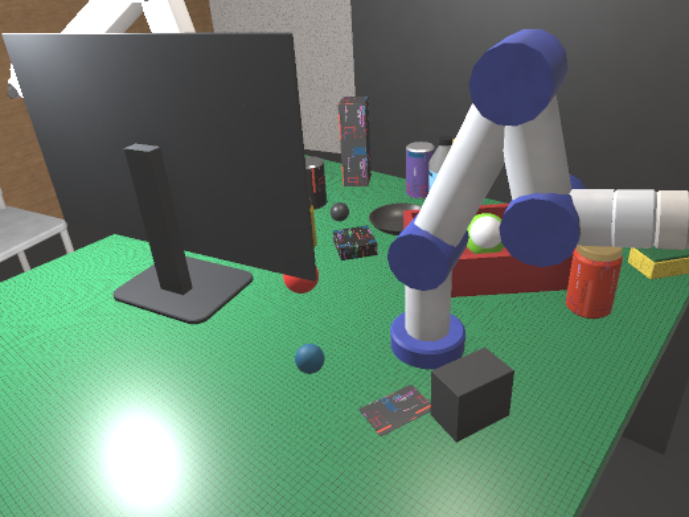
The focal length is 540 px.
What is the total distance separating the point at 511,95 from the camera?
55.2cm

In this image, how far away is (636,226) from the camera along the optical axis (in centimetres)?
56.7

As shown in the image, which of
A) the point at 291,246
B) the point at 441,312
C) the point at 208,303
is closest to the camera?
the point at 441,312

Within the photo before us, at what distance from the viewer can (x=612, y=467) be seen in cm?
155.2

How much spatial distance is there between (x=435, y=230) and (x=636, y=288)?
1.488 feet

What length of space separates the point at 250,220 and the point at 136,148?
0.715 feet

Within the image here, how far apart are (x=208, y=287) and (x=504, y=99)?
2.083 ft

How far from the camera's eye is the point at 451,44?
4.774ft

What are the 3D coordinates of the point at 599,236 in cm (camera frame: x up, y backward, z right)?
(2.5, -58.8, 27.4)

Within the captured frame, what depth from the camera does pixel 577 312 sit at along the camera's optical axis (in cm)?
86.3

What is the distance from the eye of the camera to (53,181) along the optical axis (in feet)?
3.399

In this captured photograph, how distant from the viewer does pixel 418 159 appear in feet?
4.056

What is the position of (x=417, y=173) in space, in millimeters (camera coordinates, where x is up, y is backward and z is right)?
(197, -1255, 168)

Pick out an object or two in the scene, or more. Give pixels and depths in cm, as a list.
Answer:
- ball [310, 358]: 76.3 cm
- jar [594, 280]: 82.2 cm
- box [355, 242]: 106.4 cm

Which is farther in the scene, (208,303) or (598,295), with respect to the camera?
(208,303)

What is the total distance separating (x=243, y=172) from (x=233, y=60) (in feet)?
0.531

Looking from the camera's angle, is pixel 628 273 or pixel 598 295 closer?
pixel 598 295

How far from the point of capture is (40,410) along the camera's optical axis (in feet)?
2.473
